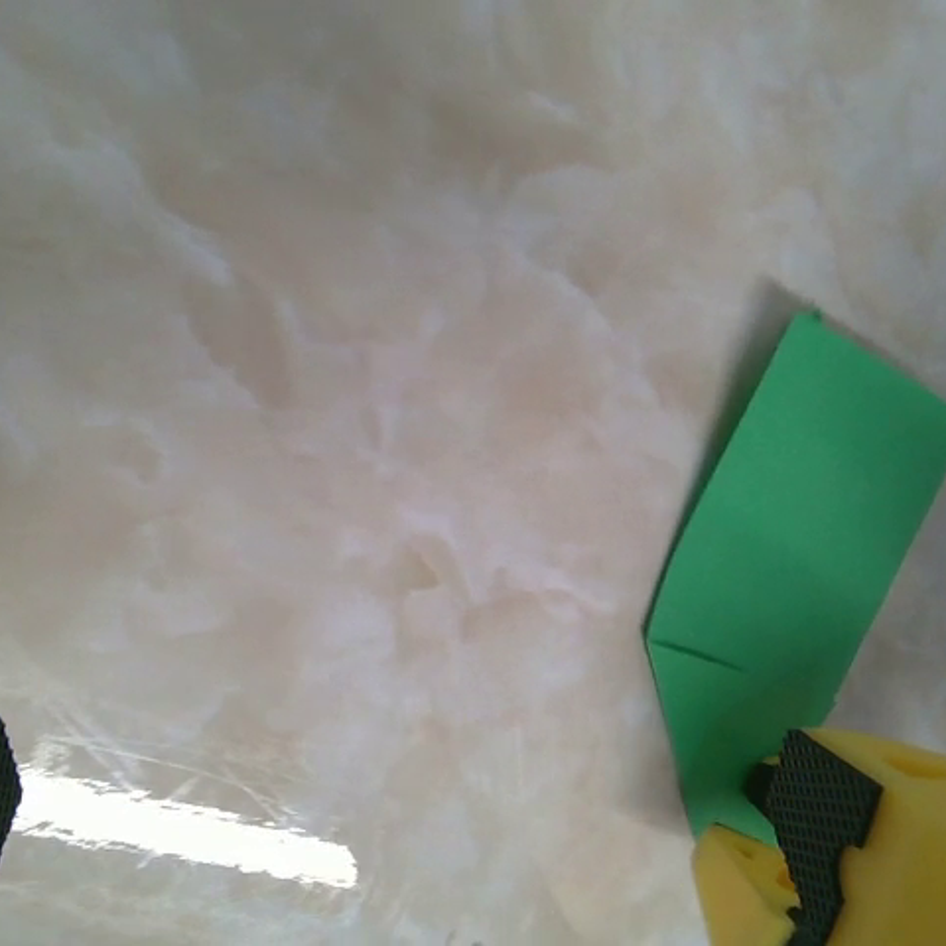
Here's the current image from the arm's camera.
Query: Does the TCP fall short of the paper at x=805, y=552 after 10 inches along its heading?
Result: nope
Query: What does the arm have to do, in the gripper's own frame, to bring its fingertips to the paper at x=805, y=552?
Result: The gripper should go 5.0 inches to the right, 2.1 inches down and 5.4 inches forward.
